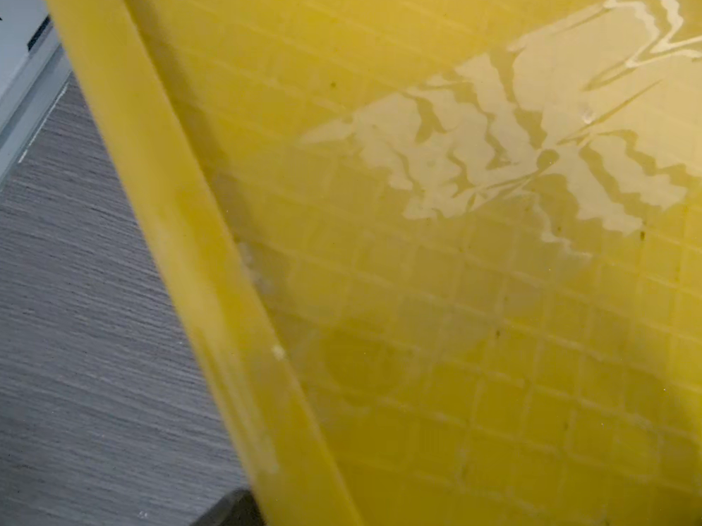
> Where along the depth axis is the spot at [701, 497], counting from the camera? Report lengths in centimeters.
Looks like 8 cm.
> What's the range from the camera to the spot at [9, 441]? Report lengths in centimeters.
Maybe 31 cm.
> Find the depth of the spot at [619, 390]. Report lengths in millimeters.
Approximately 86 mm.
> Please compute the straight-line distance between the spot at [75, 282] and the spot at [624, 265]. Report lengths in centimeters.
I get 31 cm.
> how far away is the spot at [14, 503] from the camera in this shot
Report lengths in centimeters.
30 cm, roughly.
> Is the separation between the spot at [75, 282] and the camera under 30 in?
Yes
